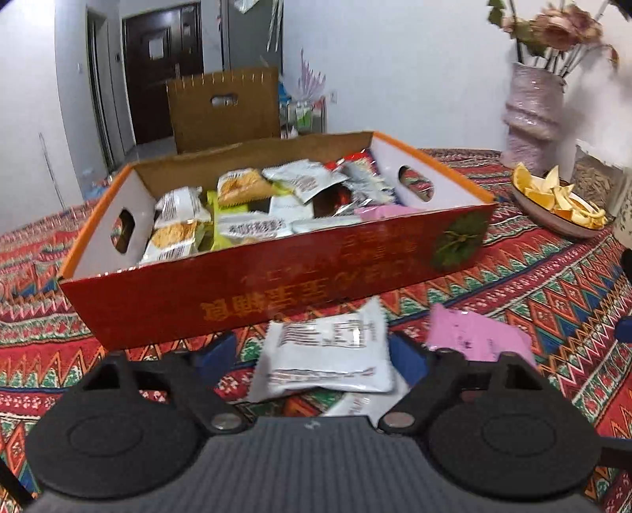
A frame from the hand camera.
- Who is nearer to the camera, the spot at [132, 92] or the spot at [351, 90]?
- the spot at [351, 90]
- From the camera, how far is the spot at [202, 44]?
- 3.05 meters
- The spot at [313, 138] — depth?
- 0.35 meters
